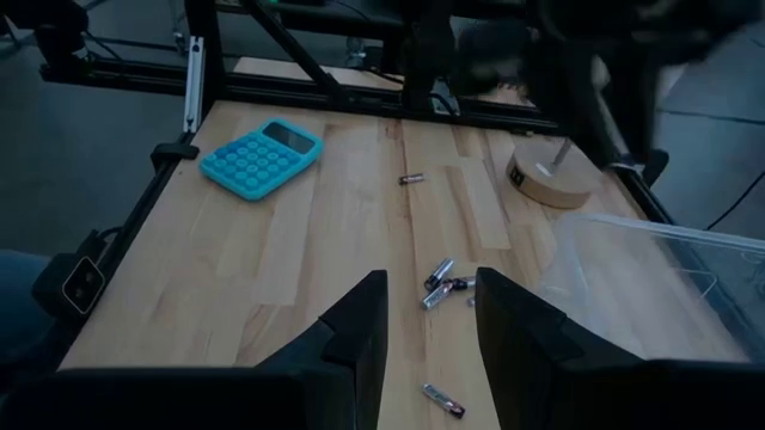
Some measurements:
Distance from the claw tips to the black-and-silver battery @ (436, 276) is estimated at 359 millimetres.
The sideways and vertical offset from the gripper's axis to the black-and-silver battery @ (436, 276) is 47 millimetres to the right and 172 millimetres down.
